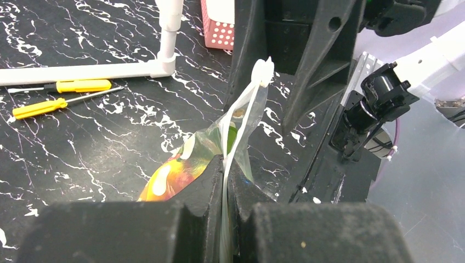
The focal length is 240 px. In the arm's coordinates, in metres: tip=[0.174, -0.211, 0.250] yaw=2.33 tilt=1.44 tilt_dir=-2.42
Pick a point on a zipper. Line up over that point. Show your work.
Zipper: at (248, 107)
Spot straight below the gripper: (224, 161)
Gap right in the image ≈ 0.005 m
Gap up in the image ≈ 0.020 m
Image right, in the arm's axes = (cos(yaw), sin(yaw)) = (cos(2.33), sin(2.33)) = (-0.688, 0.725)
Image up, in the arm's axes = (-sin(yaw), cos(yaw)) = (-0.725, -0.688)
Move = gap right × image right + gap up × image up = 0.005 × (-0.688, 0.725) + 0.020 × (-0.725, -0.688) = (-0.018, -0.010) m
New position = tip + move = (0.174, -0.211) + (-0.018, -0.010) = (0.156, -0.221) m
Length of the move = √((-0.018)² + (-0.010)²) = 0.021 m
Lined up before moving (within 0.02 m)? 0.021 ≥ 0.02, so no
